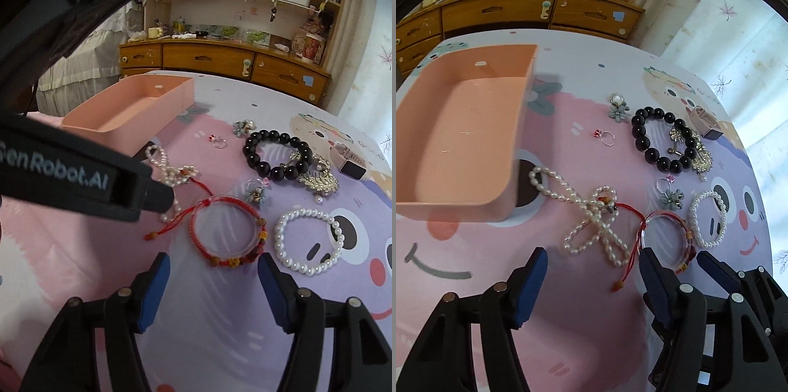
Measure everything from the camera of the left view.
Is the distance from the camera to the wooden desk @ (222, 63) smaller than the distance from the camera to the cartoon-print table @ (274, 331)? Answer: nope
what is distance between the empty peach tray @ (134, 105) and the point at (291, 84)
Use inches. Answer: roughly 28.4 in
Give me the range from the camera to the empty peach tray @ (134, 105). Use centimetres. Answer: roughly 28.4 cm
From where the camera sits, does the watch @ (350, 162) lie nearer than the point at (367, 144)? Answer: yep
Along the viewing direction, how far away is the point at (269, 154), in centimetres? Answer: roughly 21.0 cm
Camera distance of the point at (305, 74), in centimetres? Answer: roughly 56.8 cm
